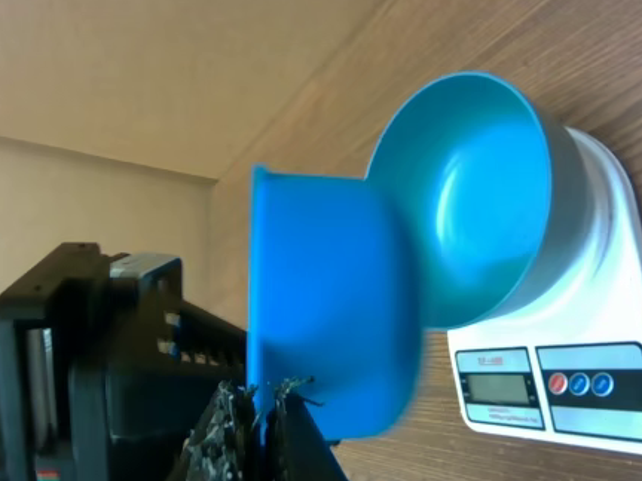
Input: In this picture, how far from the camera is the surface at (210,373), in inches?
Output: 5.3
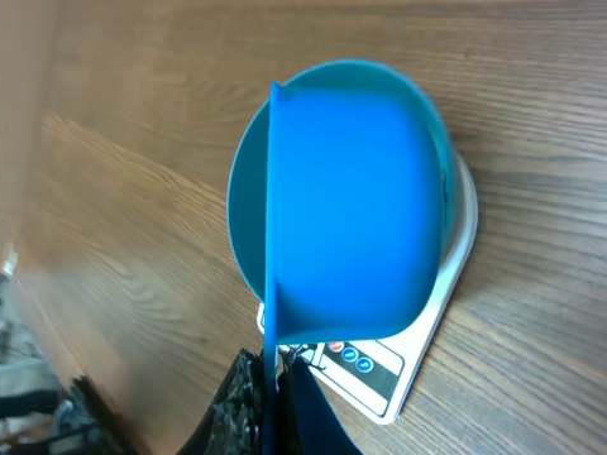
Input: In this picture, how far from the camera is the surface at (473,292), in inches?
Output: 11.7
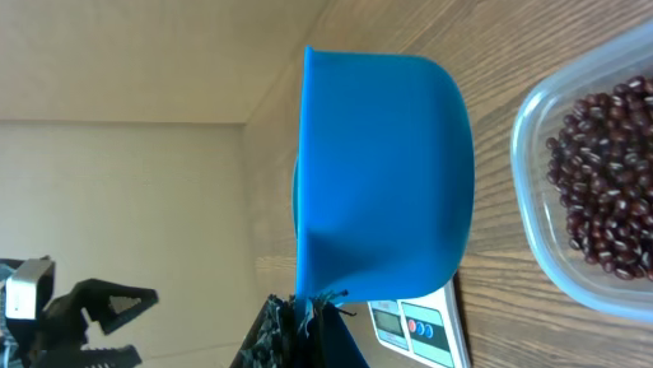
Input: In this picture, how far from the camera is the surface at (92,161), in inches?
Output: 38.2
